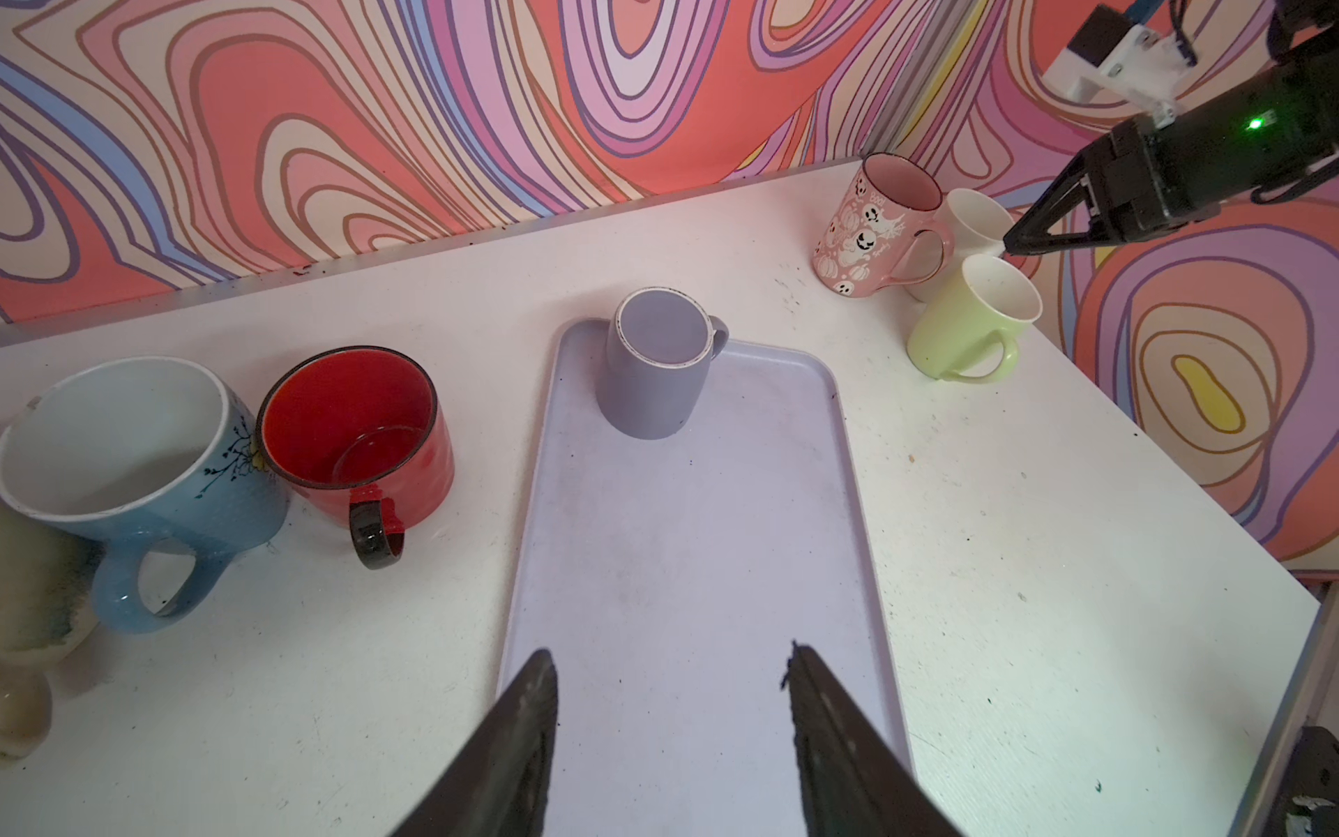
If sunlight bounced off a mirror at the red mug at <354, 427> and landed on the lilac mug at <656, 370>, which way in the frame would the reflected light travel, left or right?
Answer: right
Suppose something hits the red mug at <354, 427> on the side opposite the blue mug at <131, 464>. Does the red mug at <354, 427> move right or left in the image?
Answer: left
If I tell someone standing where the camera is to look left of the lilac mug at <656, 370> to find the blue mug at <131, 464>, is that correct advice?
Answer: yes
